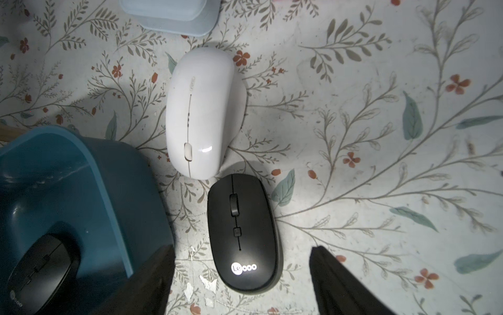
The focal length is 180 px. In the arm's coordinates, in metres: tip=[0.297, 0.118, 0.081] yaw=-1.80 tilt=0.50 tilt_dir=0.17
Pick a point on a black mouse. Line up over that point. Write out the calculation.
Black mouse: pixel (247, 251)
Going straight down, the gripper lands at: (257, 222)
Error right in the picture ≈ -0.007 m
Error up in the picture ≈ -0.021 m
Picture right, in the arm's axes = (cos(yaw), sin(yaw)) = (cos(-1.80), sin(-1.80)) = (-0.227, -0.974)
Picture up, in the arm's axes = (-sin(yaw), cos(yaw)) = (0.974, -0.227)
Move = error right * picture right + error up * picture up = -0.007 * (-0.227, -0.974) + (-0.021) * (0.974, -0.227) = (-0.019, 0.012) m
Goal = tip + move = (0.297, 0.118) + (-0.019, 0.012) = (0.278, 0.130) m
Distance to move = sqrt((-0.019)^2 + 0.012^2) = 0.022 m
Already lined up (within 0.02 m)? 0.022 >= 0.02, so no
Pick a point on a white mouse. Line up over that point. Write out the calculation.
White mouse: pixel (207, 91)
Going straight down, the gripper lands at: (257, 222)
Error right in the picture ≈ -0.040 m
Error up in the picture ≈ 0.097 m
Picture right, in the arm's axes = (cos(yaw), sin(yaw)) = (cos(-1.80), sin(-1.80)) = (-0.227, -0.974)
Picture up, in the arm's axes = (-sin(yaw), cos(yaw)) = (0.974, -0.227)
Move = error right * picture right + error up * picture up = -0.040 * (-0.227, -0.974) + 0.097 * (0.974, -0.227) = (0.104, 0.017) m
Goal = tip + move = (0.297, 0.118) + (0.104, 0.017) = (0.401, 0.135) m
Distance to move = sqrt(0.104^2 + 0.017^2) = 0.105 m
Already lined up (within 0.02 m)? 0.105 >= 0.02, so no
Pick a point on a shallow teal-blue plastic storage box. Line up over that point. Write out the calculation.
Shallow teal-blue plastic storage box: pixel (79, 188)
Going straight down, the gripper lands at: (257, 222)
Error right in the picture ≈ -0.215 m
Error up in the picture ≈ 0.010 m
Picture right, in the arm's axes = (cos(yaw), sin(yaw)) = (cos(-1.80), sin(-1.80)) = (-0.227, -0.974)
Picture up, in the arm's axes = (-sin(yaw), cos(yaw)) = (0.974, -0.227)
Move = error right * picture right + error up * picture up = -0.215 * (-0.227, -0.974) + 0.010 * (0.974, -0.227) = (0.059, 0.207) m
Goal = tip + move = (0.297, 0.118) + (0.059, 0.207) = (0.356, 0.325) m
Distance to move = sqrt(0.059^2 + 0.207^2) = 0.215 m
Already lined up (within 0.02 m)? 0.215 >= 0.02, so no
